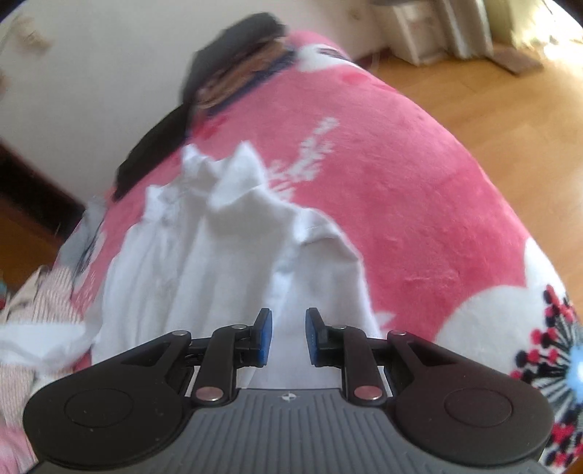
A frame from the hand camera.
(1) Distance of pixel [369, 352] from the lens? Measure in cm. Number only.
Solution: 7.4
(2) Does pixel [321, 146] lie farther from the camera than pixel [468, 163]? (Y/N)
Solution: Y
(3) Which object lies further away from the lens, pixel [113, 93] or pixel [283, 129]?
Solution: pixel [113, 93]
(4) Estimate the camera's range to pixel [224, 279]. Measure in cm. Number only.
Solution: 26.3
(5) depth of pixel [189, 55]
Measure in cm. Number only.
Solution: 103.7
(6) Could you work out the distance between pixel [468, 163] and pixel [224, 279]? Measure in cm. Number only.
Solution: 25.7
